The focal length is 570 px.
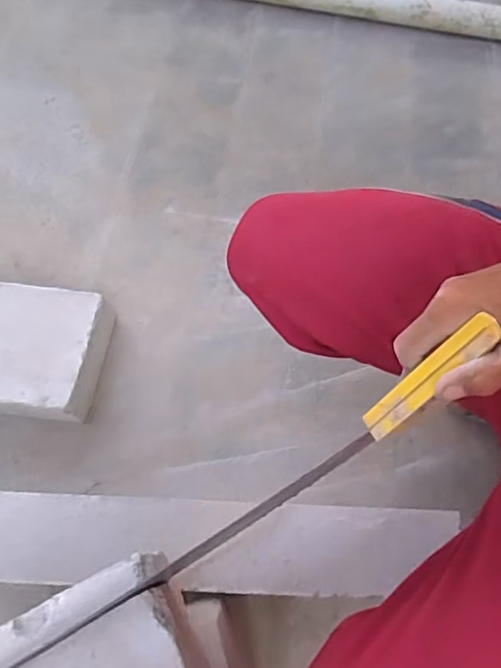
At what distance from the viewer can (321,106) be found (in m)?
0.963

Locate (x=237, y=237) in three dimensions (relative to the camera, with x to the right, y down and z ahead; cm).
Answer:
(-0.7, -10.0, 56.3)

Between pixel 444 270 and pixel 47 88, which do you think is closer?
pixel 444 270

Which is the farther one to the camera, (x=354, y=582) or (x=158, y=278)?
(x=158, y=278)

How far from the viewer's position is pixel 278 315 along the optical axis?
1.819ft

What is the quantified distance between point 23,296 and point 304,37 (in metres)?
0.676

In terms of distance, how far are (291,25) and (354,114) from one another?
0.777ft

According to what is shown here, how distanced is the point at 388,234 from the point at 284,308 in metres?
0.119

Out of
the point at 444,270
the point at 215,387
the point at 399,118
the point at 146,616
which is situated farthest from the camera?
the point at 399,118

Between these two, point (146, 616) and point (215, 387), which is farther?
point (215, 387)

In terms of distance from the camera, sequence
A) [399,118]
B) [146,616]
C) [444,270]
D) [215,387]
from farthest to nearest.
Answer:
[399,118] > [215,387] > [444,270] > [146,616]

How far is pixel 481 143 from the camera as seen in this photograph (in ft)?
2.870

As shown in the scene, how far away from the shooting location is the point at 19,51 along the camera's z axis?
1.064 m

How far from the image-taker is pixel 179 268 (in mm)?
874

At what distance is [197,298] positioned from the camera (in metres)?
0.848

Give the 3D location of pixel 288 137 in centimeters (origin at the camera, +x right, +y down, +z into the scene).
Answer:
(7.1, -34.0, 93.7)

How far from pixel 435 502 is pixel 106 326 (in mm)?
499

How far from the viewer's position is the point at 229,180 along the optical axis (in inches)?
36.04

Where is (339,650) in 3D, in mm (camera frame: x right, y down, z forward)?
(73, 233, 453)

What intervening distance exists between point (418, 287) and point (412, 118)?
1.842 ft

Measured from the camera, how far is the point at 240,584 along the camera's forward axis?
53.0 centimetres

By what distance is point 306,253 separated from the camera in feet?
1.671

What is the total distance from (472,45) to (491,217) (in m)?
0.666
